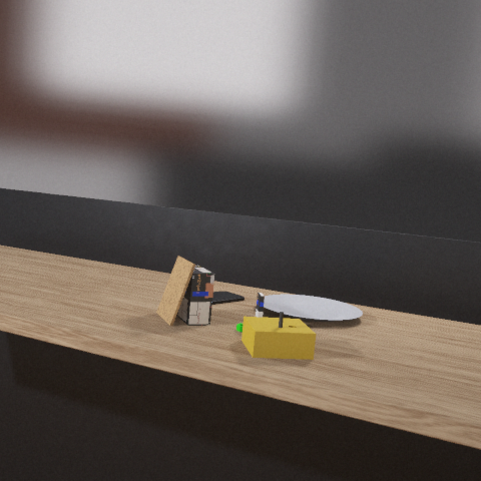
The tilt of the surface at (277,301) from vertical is 75°.
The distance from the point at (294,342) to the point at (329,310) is 353 millimetres.
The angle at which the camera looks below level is 6°.
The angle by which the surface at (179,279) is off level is 73°.
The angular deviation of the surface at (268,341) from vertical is 0°.
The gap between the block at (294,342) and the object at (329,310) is 116 millimetres.
